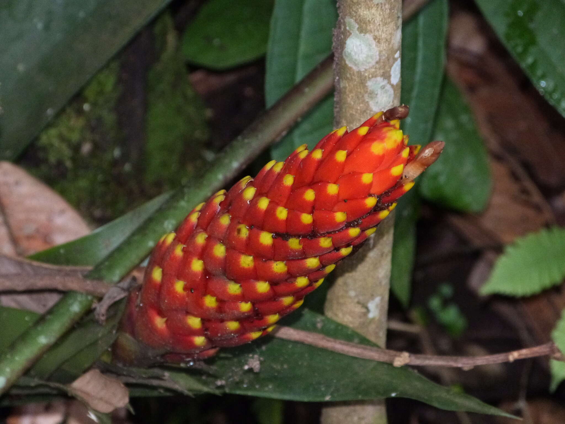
The fallen dead leaf near <100, 391> has a width of 1.3 centimeters.
The distance from the thin brown twig near <413, 358> to the fallen dead leaf near <100, 391> is 11.3 centimeters.
